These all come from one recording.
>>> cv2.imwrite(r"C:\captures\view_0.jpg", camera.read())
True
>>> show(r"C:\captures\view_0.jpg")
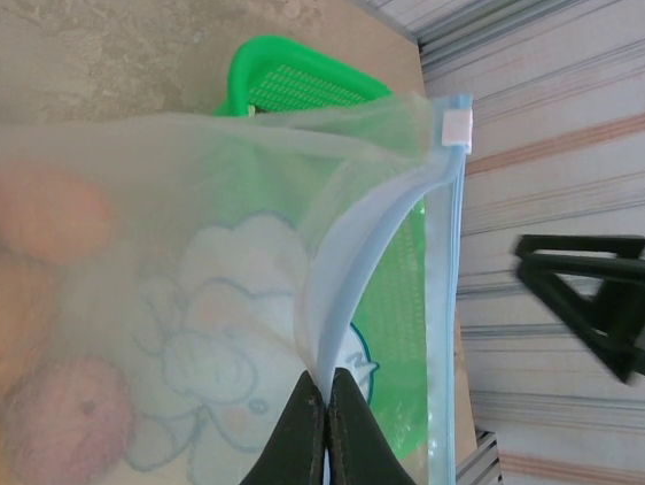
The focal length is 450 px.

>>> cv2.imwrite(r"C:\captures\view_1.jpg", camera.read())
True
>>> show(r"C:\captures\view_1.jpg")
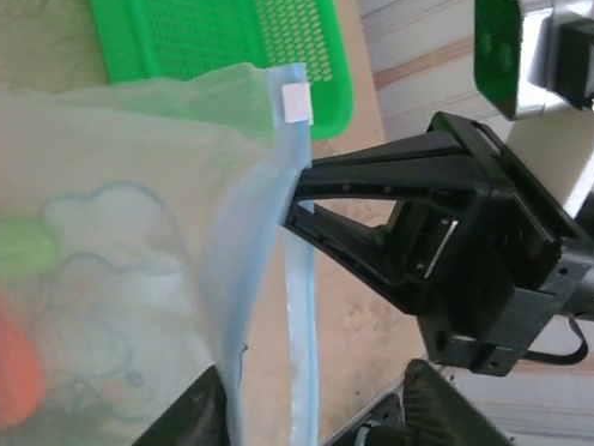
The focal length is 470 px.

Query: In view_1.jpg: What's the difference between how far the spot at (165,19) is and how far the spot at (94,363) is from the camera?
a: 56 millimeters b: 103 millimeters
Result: b
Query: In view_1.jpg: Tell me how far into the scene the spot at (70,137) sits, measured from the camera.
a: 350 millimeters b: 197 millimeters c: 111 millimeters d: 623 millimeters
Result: a
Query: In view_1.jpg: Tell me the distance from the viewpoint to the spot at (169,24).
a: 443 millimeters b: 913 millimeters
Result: a
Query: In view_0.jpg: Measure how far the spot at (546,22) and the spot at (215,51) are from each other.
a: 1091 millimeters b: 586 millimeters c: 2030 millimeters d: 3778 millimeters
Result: b
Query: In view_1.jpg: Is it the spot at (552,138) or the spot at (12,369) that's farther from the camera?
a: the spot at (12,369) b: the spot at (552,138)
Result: a
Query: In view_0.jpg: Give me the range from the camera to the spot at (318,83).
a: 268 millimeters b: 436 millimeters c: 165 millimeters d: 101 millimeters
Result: b
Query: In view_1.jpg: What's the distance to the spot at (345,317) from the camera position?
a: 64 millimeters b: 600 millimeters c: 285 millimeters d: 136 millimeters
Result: b
